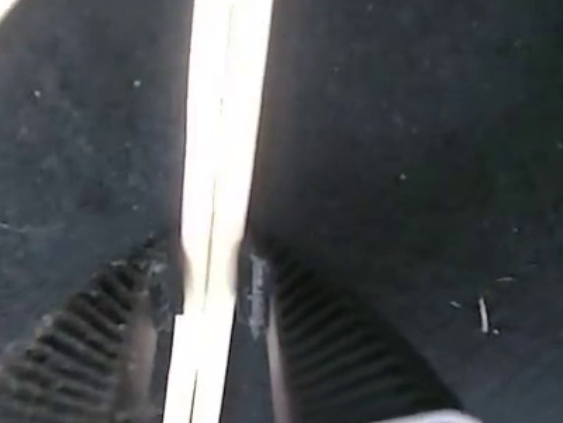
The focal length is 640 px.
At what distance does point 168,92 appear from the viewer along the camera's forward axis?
0.100m

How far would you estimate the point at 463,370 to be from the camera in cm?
13.8

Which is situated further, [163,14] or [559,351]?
[559,351]

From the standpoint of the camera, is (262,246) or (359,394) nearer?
(359,394)

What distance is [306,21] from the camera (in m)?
0.095

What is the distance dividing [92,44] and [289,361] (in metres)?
0.057

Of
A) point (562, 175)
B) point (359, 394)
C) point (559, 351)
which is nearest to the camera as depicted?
point (359, 394)

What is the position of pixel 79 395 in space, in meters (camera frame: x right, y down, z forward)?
(-0.027, 0.025, 0.088)

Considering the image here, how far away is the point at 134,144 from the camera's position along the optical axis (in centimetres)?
10.5

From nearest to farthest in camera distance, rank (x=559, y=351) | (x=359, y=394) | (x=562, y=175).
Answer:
(x=359, y=394) < (x=562, y=175) < (x=559, y=351)

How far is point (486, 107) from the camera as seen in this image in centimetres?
10.5

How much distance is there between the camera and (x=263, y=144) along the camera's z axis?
0.106 meters

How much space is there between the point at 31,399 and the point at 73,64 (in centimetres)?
4.9

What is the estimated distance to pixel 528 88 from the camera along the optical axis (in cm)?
10.3

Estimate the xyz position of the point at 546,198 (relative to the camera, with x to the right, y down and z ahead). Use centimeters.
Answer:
(4.6, -0.3, 11.5)

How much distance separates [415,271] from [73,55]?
0.072 metres

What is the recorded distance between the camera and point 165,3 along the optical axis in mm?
93

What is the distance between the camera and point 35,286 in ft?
0.395

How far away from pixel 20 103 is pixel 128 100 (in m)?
0.017

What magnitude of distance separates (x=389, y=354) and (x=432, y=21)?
0.164ft

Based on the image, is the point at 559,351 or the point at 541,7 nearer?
the point at 541,7

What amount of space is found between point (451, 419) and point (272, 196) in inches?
1.81

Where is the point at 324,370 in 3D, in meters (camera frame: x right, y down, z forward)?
(0.006, 0.023, 0.095)
